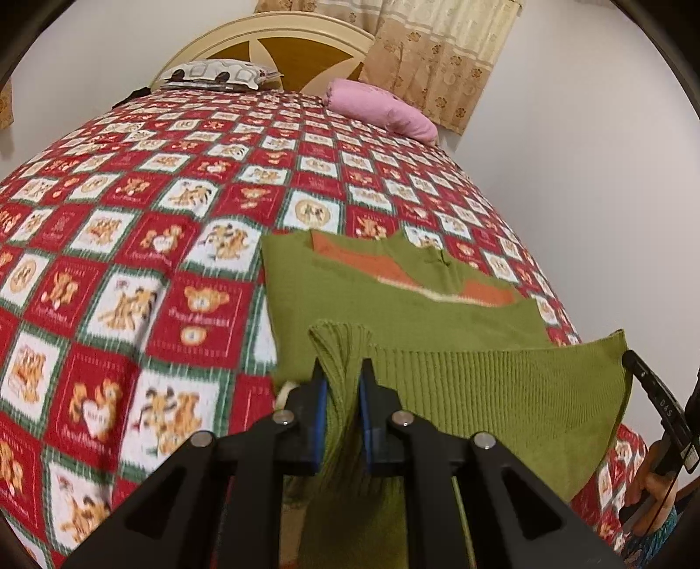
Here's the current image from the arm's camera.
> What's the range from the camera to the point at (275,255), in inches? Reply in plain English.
9.7in or so.
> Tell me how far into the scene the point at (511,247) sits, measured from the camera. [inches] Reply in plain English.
Roughly 21.7in from the viewpoint.
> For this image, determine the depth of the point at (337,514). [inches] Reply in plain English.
3.4in from the camera.
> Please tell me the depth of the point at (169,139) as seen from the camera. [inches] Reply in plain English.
15.9in from the camera.
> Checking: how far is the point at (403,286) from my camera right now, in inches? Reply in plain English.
Around 11.8in.
